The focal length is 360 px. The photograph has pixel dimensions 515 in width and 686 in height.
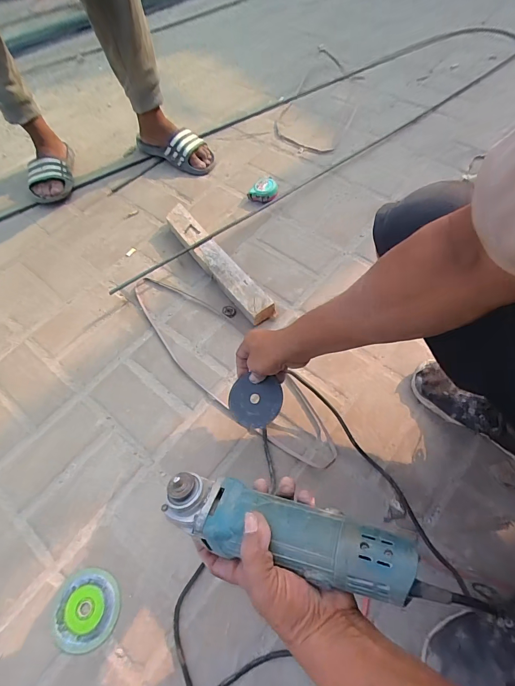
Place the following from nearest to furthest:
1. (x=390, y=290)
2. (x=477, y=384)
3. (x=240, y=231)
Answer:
1. (x=390, y=290)
2. (x=477, y=384)
3. (x=240, y=231)

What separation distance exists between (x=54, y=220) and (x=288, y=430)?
828 millimetres

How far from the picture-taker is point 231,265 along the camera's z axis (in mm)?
812

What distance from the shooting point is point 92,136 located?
1.12m

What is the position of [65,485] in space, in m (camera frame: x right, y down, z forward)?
(-0.344, 0.256, 0.639)

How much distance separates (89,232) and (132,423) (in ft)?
1.78

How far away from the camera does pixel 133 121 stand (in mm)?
1107

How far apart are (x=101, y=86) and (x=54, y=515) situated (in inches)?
55.37

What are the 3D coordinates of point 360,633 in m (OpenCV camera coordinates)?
(0.085, 0.239, 0.293)

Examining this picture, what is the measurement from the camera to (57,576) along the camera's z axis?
57.1 centimetres

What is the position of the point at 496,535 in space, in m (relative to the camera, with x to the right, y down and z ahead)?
(0.385, 0.309, 0.574)

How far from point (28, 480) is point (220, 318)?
18.64 inches

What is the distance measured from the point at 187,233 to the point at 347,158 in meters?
0.53

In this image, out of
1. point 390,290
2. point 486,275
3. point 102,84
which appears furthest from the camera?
point 102,84

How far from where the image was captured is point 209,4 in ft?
5.31

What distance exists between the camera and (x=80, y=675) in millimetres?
509

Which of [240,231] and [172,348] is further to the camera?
[240,231]

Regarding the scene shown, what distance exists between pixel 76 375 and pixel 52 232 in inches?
17.27

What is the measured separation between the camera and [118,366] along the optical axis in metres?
0.75

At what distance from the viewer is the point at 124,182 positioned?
3.366ft

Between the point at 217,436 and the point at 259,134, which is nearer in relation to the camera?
the point at 217,436

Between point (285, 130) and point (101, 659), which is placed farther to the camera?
point (285, 130)

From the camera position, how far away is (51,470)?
25.65 inches
